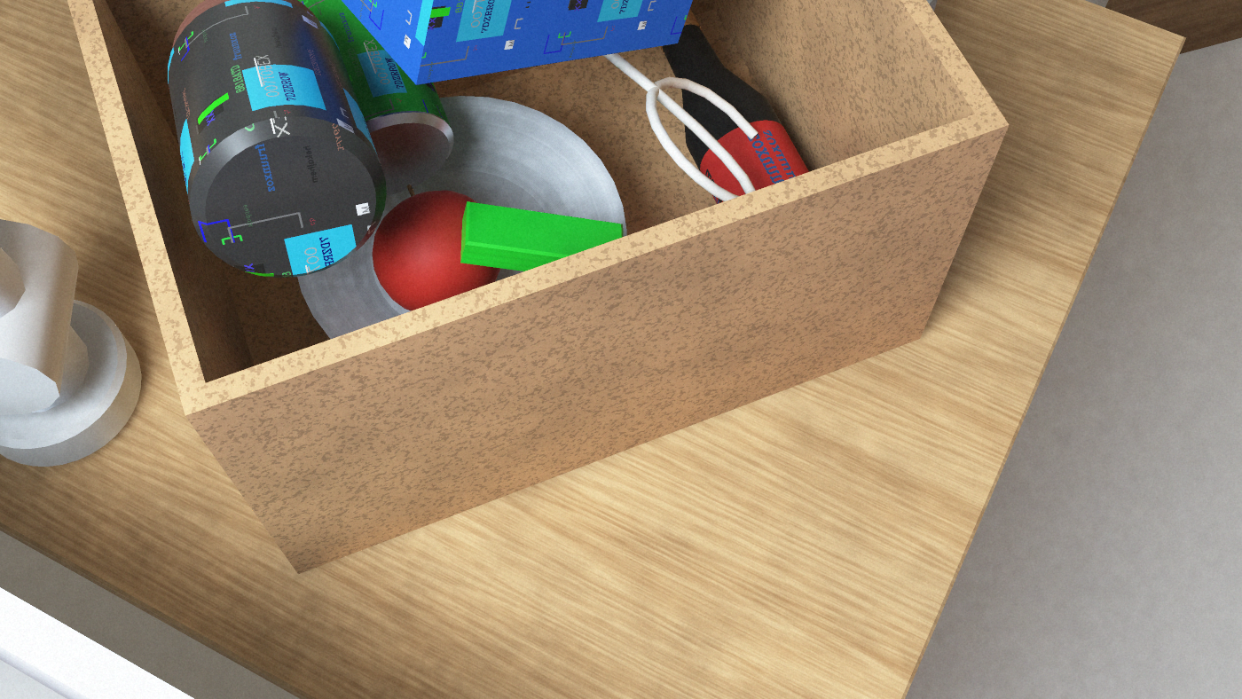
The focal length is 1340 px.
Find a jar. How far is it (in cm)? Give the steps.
Position in the image: (271, 138)
Opposite edges: (180, 150), (364, 118)
Size in pixels = sqrt((364 - 180)^2 + (150 - 118)^2) = 187 px
True size: about 8.3 cm
Distance from the camera = focal length * true size / size in pixels = 1340 * 8.3 / 187 = 59.5 cm
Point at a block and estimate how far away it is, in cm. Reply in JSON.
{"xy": [527, 236], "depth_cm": 70.1}
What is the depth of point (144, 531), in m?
0.783
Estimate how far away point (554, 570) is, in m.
0.771
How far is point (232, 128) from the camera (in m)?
0.585
